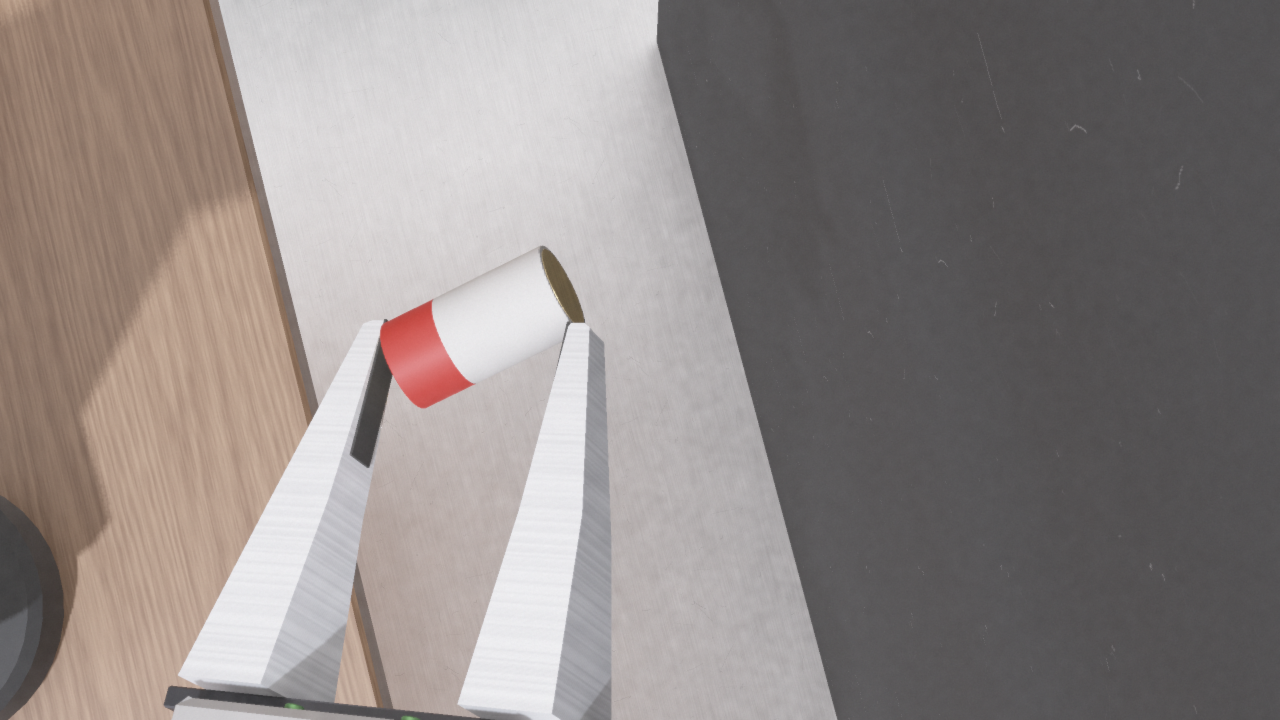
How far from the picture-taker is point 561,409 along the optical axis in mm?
556

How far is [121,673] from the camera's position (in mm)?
752

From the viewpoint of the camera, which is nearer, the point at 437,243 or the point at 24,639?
the point at 24,639

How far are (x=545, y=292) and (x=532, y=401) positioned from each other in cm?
114.6

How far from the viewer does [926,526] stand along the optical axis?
0.92 m

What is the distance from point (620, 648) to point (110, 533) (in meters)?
0.97

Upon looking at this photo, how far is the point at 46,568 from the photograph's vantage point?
0.74m

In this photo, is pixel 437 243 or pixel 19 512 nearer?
pixel 19 512

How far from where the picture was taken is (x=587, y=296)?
5.642 feet

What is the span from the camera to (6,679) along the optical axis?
0.72 meters

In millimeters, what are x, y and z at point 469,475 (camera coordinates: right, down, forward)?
(-135, 92, 1706)

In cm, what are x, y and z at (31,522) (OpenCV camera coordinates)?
(-21.3, 5.7, 75.2)

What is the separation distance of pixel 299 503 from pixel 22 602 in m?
0.19

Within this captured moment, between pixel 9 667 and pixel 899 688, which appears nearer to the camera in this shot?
pixel 9 667

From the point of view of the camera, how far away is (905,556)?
3.317 ft

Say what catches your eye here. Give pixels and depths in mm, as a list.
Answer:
- battery (480, 327): 572 mm

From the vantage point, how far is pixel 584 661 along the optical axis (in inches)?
20.84

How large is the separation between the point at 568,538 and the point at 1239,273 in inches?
7.59
